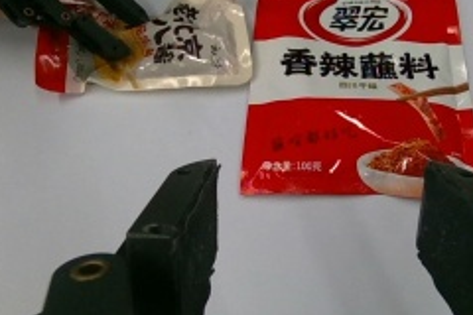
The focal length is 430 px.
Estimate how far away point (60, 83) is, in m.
0.307
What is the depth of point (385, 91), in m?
0.294
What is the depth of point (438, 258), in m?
0.091
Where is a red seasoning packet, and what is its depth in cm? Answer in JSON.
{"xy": [359, 103], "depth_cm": 28.8}
